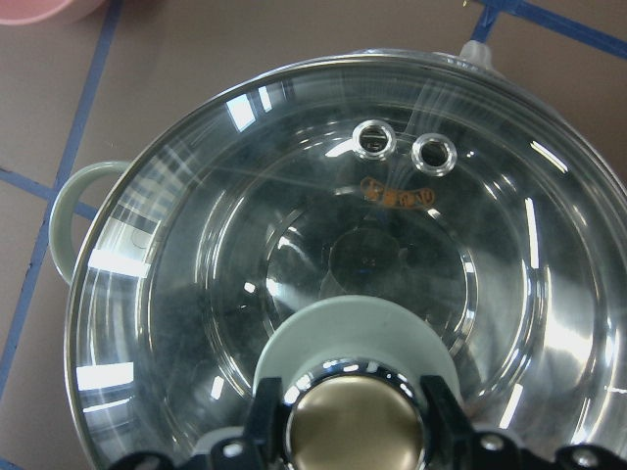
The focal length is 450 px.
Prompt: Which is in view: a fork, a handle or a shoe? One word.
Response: Handle

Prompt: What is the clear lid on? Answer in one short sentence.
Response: The clear lid is on a pot.

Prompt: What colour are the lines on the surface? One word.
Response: Blue

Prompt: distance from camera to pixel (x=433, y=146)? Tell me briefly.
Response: Pixel (x=433, y=146) lies at roughly 225 millimeters from the camera.

